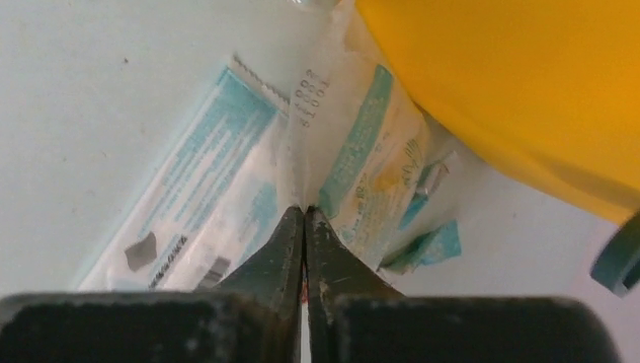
* **measured depth of the spot at column 282, row 164 (inches):** 6.9
* **depth to the spot at column 458, row 224 (inches):** 12.0
* **the spot at column 468, row 208 to the spot at column 458, row 224 straight line (inches):** 0.5
* **the spot at column 12, row 92 camera depth (inches):** 4.2
* **d(the spot at column 313, row 227, the spot at column 282, row 164) (inches):** 2.4
